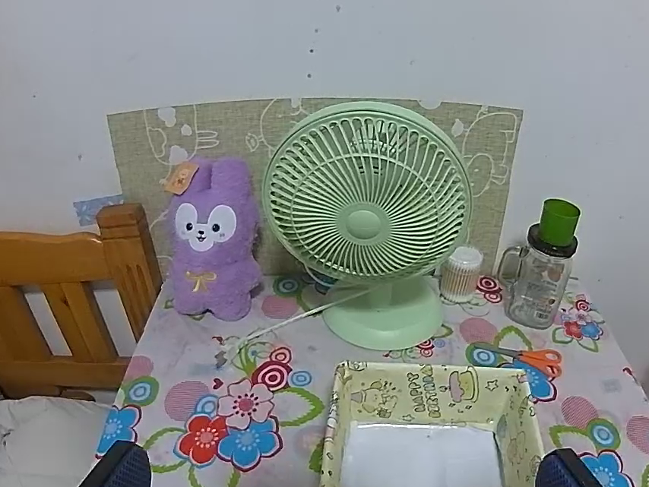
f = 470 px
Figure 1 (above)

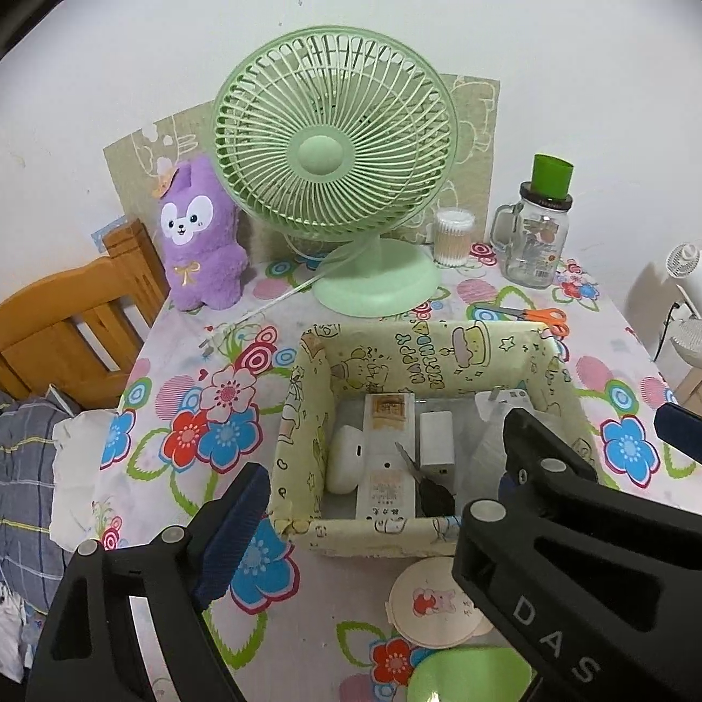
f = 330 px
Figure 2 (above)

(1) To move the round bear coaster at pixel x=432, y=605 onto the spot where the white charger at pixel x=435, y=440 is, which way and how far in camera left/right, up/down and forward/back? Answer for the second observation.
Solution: right 0.2 inches, up 4.6 inches, forward 2.0 inches
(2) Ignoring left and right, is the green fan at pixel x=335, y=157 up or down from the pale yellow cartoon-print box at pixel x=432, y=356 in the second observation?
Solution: up
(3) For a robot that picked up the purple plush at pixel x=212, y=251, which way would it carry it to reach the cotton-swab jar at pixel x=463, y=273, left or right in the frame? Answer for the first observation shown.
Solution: right
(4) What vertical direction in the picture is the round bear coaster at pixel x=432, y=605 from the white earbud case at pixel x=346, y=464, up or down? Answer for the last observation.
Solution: down
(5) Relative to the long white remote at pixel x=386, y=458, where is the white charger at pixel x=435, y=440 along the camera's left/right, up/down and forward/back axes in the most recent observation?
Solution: right 1.5 inches, up 0.6 inches, back 0.3 inches
